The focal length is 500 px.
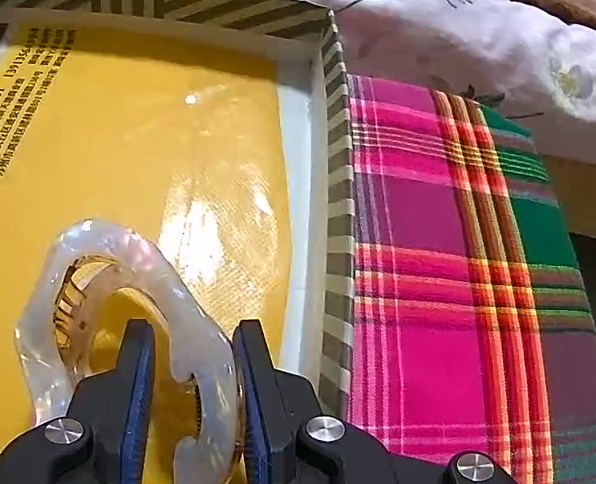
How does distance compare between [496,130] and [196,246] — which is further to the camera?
[496,130]

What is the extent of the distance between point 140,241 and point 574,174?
22.19 inches

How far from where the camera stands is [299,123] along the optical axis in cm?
20.1

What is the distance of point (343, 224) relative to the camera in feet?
0.460

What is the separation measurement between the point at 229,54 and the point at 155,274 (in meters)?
0.137

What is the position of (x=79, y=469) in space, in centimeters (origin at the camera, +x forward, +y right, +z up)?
(6.7, -3.3, -3.7)

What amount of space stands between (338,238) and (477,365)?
73 mm

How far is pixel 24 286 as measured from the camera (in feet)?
0.447

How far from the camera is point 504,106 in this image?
1.460 feet

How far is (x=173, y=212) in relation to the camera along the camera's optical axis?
0.164 metres

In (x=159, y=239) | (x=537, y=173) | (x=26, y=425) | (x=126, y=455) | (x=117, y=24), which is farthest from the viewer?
(x=537, y=173)

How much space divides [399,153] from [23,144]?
153 millimetres

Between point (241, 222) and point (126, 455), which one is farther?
point (241, 222)

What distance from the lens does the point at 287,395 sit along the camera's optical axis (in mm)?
92

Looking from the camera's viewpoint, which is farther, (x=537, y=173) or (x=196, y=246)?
(x=537, y=173)

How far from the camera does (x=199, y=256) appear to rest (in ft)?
0.518

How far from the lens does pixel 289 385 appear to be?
0.095m

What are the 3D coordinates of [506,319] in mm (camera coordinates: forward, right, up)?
(177, 81, -30)

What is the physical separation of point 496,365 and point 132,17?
208mm

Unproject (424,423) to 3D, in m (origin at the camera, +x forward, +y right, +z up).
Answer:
(0.149, 0.043, -0.058)

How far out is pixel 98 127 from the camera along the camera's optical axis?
0.175 metres

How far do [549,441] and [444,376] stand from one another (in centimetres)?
5.3

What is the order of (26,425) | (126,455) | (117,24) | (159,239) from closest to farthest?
(126,455), (26,425), (159,239), (117,24)
